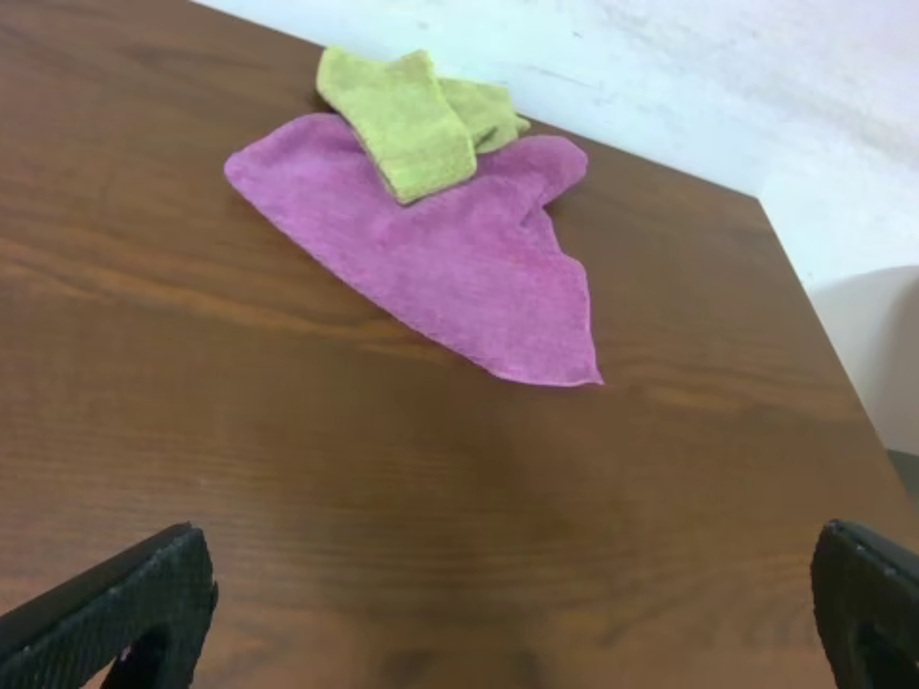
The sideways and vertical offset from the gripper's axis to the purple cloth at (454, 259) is 3.9 centimeters to the left and 6.9 centimeters down.
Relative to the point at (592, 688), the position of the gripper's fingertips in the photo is higher.
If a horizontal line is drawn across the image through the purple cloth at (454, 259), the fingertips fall below it.
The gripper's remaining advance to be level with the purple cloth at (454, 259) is 38.7 centimeters.
